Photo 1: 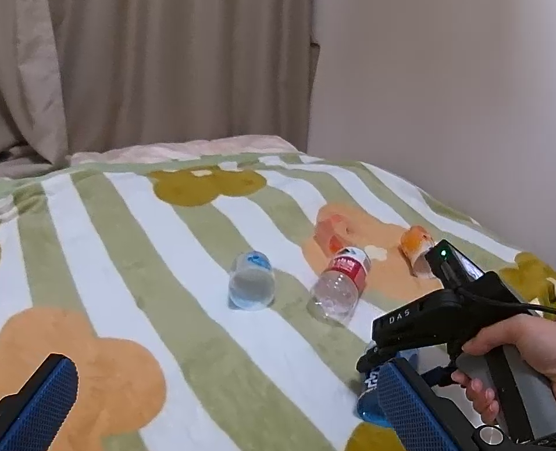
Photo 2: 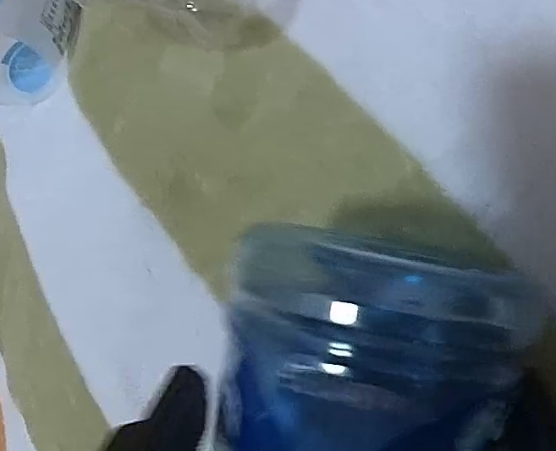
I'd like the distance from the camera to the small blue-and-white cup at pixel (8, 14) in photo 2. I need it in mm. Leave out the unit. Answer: 186
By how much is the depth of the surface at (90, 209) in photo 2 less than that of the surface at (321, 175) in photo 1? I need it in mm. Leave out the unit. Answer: 698
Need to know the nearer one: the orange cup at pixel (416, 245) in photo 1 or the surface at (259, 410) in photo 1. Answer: surface at (259, 410) in photo 1
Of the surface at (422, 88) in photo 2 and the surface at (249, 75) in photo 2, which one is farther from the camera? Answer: surface at (249, 75) in photo 2
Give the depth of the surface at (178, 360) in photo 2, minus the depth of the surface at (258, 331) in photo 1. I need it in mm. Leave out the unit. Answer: -294
